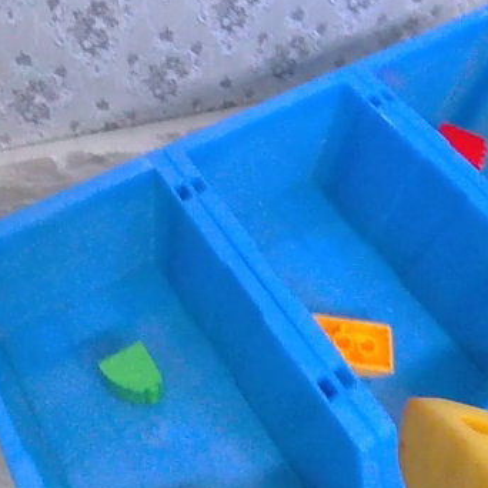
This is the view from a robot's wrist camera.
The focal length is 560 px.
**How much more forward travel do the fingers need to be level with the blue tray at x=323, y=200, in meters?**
approx. 0.360 m

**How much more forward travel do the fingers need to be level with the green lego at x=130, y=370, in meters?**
approx. 0.210 m

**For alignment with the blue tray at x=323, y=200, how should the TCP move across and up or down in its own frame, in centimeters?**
right: 11.6 cm, down: 11.2 cm

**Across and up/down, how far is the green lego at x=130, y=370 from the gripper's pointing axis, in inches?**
left: 1.3 in, down: 6.5 in

